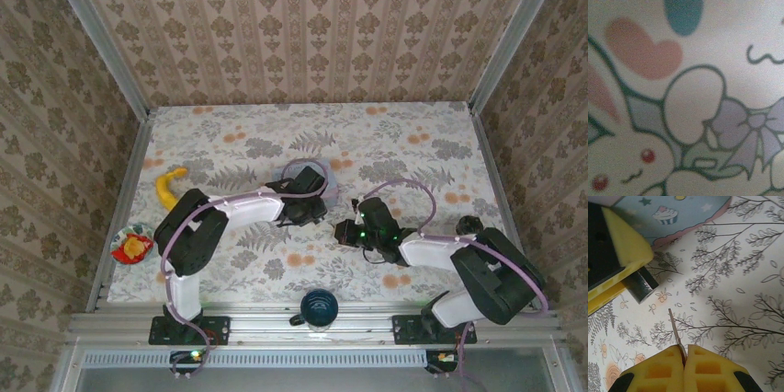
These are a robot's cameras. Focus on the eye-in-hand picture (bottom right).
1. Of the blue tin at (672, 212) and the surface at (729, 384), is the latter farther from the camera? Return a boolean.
false
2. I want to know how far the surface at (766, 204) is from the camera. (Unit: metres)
around 0.095 m
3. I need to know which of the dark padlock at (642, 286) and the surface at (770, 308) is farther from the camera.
the dark padlock at (642, 286)
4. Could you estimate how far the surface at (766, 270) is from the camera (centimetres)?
around 9.3 cm
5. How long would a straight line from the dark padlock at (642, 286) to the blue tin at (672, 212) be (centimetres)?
around 5.3 cm
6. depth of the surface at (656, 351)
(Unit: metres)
around 0.143 m
